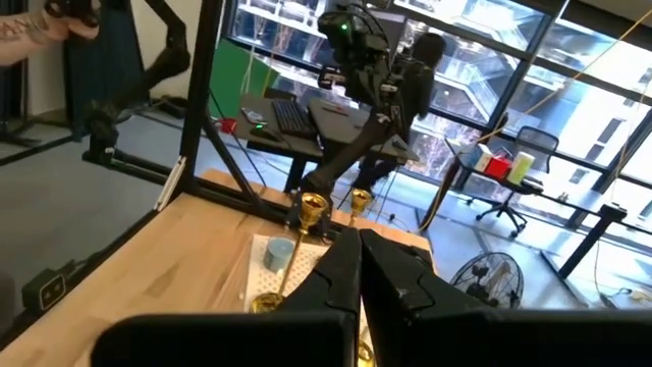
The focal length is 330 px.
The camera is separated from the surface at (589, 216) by 4.10 m.
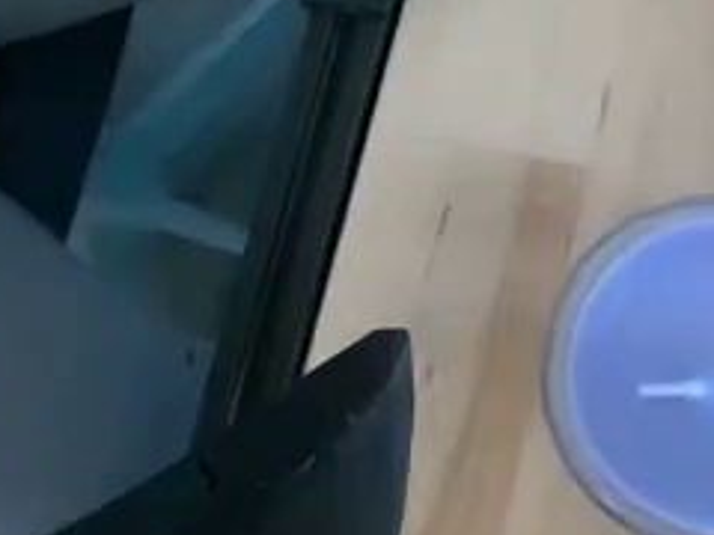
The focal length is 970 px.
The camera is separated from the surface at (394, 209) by 0.21 m.
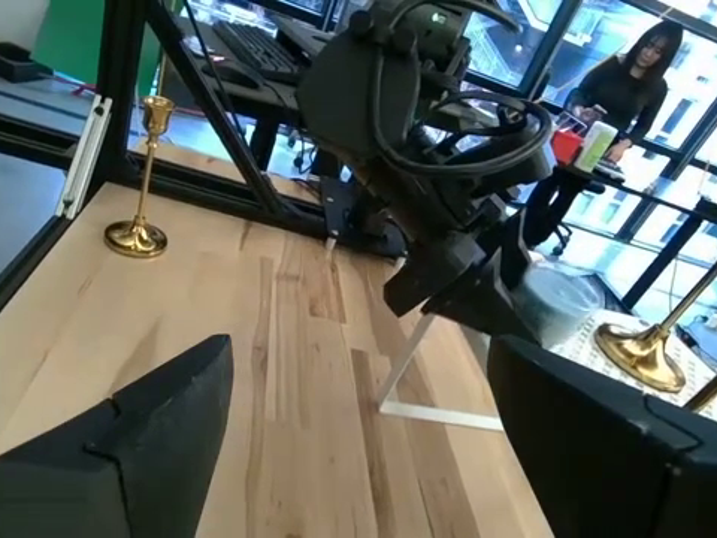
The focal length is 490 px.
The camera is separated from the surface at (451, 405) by 0.50 m.
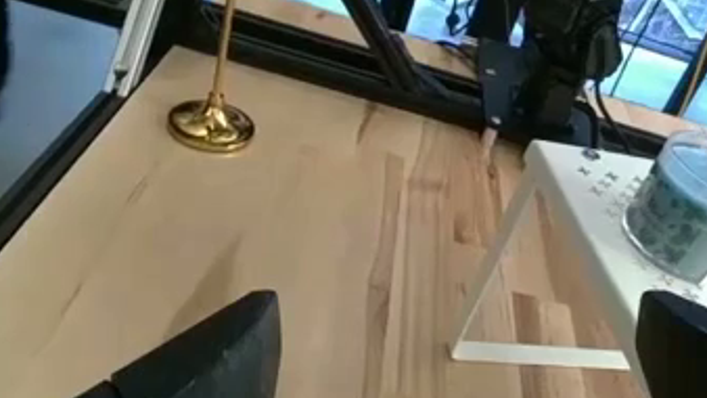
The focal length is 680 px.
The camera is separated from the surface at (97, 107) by 0.54 m.
